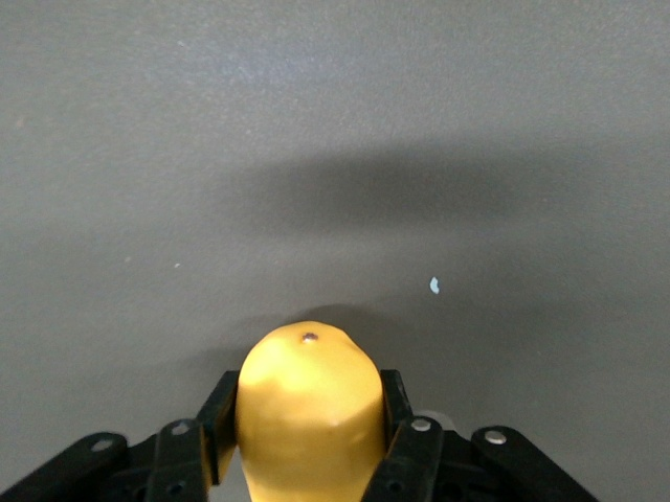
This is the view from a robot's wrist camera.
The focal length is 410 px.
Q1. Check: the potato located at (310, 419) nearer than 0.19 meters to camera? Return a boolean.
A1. True

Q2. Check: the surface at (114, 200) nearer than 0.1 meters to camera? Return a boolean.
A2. False

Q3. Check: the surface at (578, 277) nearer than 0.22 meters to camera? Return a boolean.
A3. True

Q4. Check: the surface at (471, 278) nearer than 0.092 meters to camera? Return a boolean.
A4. False

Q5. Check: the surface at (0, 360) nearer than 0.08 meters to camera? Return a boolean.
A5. False

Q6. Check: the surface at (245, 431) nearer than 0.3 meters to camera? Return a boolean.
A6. True

